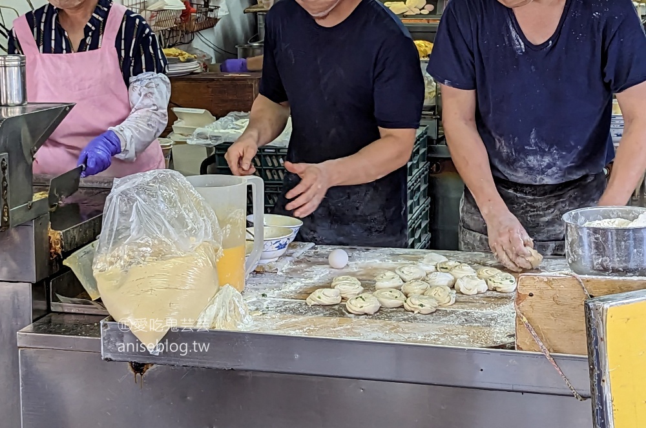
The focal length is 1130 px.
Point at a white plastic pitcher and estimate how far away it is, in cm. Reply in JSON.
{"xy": [234, 222], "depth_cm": 263.7}
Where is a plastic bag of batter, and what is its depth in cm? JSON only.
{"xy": [157, 254], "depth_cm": 246.9}
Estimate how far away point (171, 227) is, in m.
2.501
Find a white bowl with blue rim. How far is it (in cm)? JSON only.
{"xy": [280, 223], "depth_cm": 313.2}
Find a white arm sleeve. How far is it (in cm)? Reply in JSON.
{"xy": [144, 114], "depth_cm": 351.4}
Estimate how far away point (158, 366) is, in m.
2.559
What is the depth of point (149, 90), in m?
3.553
